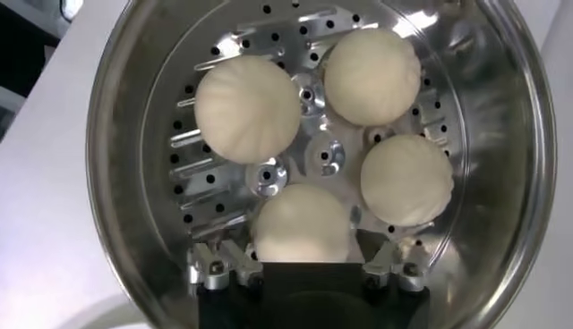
the others camera range (centimeters)	18.0
the others grasp width (centimeters)	6.9
